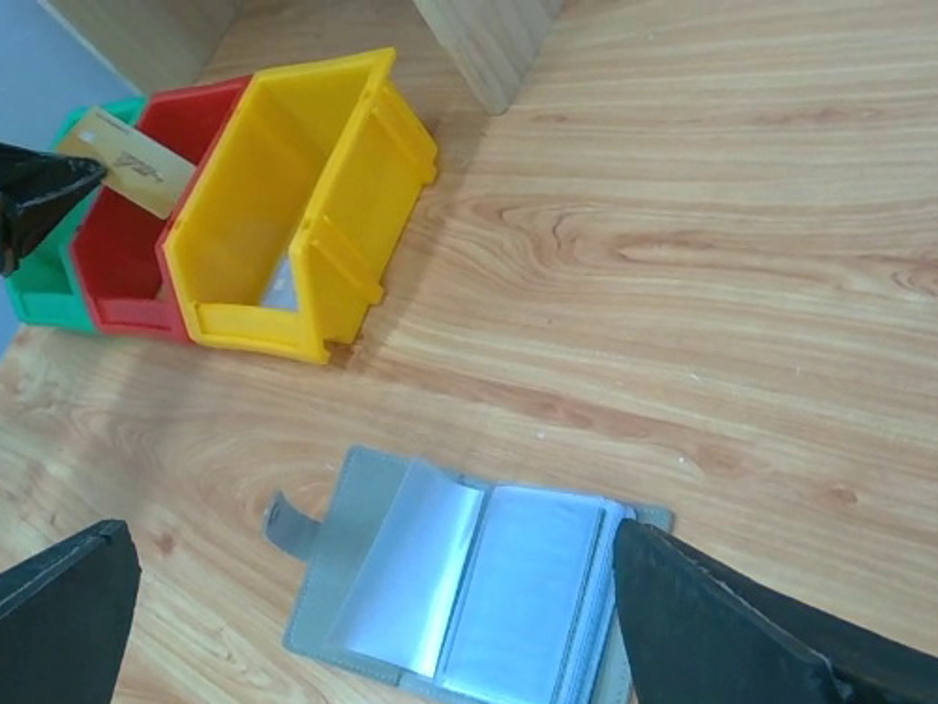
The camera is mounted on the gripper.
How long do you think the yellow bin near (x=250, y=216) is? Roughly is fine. 0.20 metres.
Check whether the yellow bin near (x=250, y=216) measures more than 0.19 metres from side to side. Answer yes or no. No.
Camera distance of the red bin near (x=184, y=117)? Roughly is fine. 0.60 metres.
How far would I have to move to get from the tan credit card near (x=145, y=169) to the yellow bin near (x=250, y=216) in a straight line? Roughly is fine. 0.09 metres.
